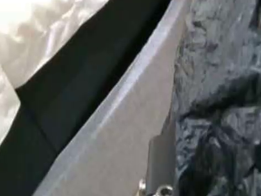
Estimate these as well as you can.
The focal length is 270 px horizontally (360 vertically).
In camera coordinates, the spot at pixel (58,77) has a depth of 54.6 cm.
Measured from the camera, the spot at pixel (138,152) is 65.6 cm away.
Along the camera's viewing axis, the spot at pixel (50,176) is 52.1 cm out.
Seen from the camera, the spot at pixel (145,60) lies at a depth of 68.9 cm.
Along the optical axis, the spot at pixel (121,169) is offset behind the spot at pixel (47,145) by 8.7 cm.
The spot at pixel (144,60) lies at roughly 68.9 cm from the camera.
